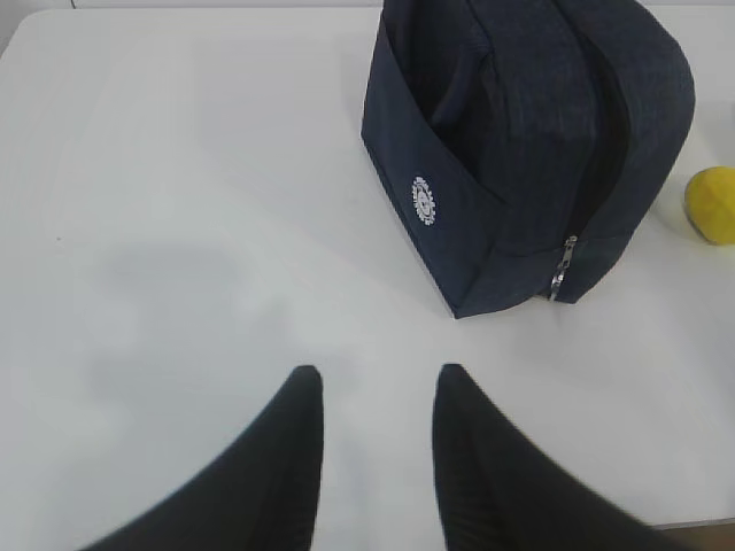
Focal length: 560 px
(1) Would lining up on the zipped lunch bag at (x=517, y=138) mean heading right?
Solution: yes
(2) By how much, and which way, is the lemon at (x=712, y=206) off to the side of the gripper (m)? Answer in a sentence.
Solution: The arm's lateral step to align the jaws with the lemon at (x=712, y=206) is 0.242 m right.
(3) How far to go forward till I'm level with the lemon at (x=712, y=206) (m)? Answer in a sentence.
Solution: The along-axis distance from the fingertips to the lemon at (x=712, y=206) works out to 0.296 m.
(4) Tell me whether the jaws would still fall short of the zipped lunch bag at (x=517, y=138) once pushed 0.1 m along their axis.
Solution: yes
